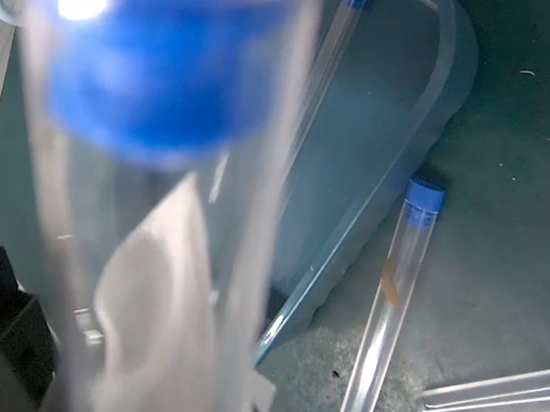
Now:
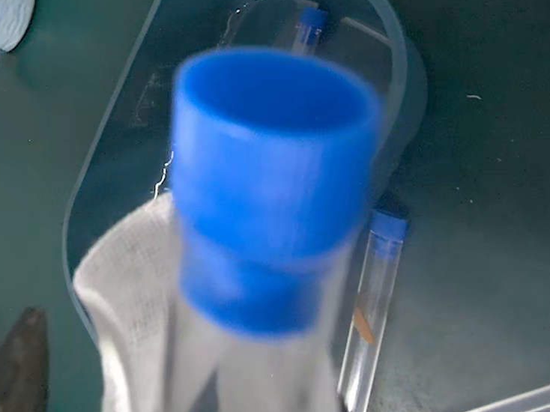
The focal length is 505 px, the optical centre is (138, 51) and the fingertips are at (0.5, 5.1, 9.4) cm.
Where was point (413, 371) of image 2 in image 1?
[437, 337]
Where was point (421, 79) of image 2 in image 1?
[472, 51]
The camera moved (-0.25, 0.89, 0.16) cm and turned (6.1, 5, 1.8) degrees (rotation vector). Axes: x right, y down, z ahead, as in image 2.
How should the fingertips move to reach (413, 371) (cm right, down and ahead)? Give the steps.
In image 1: (437, 337)
Lens distortion: small
With the camera's turn undone = (437, 337) rotated by (-6.1, -5, -1.8) degrees = (407, 387)
Disparity in y = 387 - 371 = 16 px
Pixels from centre = 387 - 51 = 336 px
Depth = (focal length × move down - pixels from centre × move ahead) / disparity = (505 × 0.89 - 336 × 0.16) / 16 = (449.45 - 53.76) / 16 = 395.69 / 16 = 24.7 cm
Right of the camera ≈ 13.5 cm
Down from the camera ≈ 14.7 cm
From the fingertips = (right, down, depth) - fingertips = (13.5, 14.7, 24.7) - (0.5, 5.1, 9.4) = (13.0, 9.6, 15.3) cm
Would closing now pinch that exact spot? no
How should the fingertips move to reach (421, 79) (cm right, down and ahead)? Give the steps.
In image 1: (472, 51)
Lens distortion: small, but non-square pixels can throw off triangulation
Depth ≈ 24.1 cm
Right of the camera = (x - centre x) × depth / focal length = (421 - 138) × 24.1 / 505 = 13.5 cm
Down from the camera = (y - centre y) × depth / focal length = (79 - 51) × 24.1 / 505 = 1.3 cm
From the fingertips = (right, down, depth) - fingertips = (13.5, 1.3, 24.1) - (0.5, 5.1, 9.4) = (13.0, -3.8, 14.7) cm
Would closing now pinch that exact spot? no
